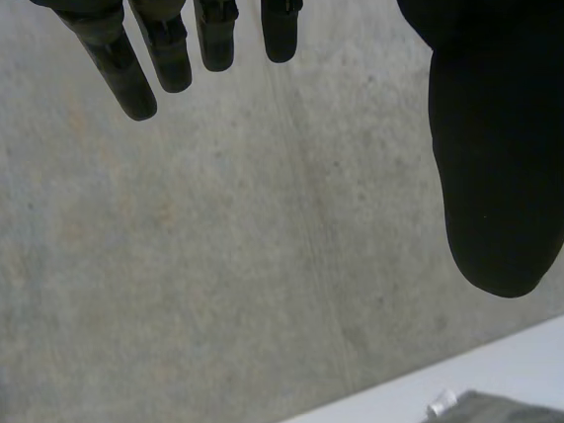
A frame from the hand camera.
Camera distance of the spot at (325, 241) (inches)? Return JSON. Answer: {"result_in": 28.4}
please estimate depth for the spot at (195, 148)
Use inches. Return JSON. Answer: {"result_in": 26.9}
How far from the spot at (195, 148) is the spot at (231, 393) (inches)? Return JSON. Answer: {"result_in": 17.1}
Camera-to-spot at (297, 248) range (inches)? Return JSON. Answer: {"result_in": 28.0}
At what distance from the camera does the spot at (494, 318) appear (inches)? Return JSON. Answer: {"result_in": 30.9}
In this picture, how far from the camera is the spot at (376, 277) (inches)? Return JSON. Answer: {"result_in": 29.1}
